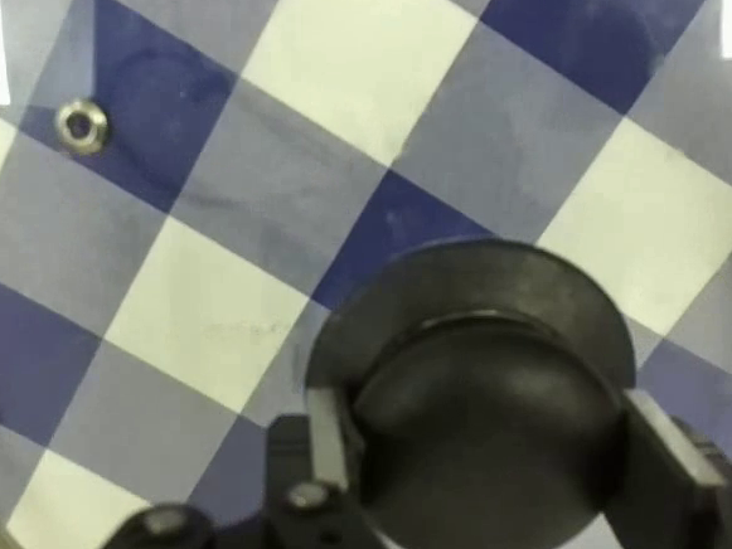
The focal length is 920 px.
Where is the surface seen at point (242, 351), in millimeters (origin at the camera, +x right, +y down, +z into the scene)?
(-34, 21, 252)

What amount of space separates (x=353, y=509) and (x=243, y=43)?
13.9 cm

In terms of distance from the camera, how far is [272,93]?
0.758 feet

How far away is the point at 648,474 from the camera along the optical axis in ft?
0.486

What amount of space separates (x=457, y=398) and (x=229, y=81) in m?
0.116

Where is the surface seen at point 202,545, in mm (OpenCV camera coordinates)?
(-20, 33, 110)

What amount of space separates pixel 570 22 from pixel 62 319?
0.494ft

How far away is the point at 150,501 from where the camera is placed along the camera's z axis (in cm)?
26.6

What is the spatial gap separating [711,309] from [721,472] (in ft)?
0.393

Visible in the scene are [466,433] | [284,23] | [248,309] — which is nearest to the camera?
[466,433]

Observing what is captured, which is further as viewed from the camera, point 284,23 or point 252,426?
point 252,426

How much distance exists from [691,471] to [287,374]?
0.444ft

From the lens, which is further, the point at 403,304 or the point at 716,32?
the point at 716,32

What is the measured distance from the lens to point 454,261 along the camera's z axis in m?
0.164

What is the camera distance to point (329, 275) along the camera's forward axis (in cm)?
24.6

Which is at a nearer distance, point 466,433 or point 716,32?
point 466,433

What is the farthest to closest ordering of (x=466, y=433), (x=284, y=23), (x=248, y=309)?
(x=248, y=309) > (x=284, y=23) > (x=466, y=433)

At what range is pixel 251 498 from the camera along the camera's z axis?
0.266m

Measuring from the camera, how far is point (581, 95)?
23.3 cm

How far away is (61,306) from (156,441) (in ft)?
0.155

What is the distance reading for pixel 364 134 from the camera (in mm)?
235

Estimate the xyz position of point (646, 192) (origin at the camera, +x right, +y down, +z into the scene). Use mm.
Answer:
(70, -20, 240)

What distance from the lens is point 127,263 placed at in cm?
24.4
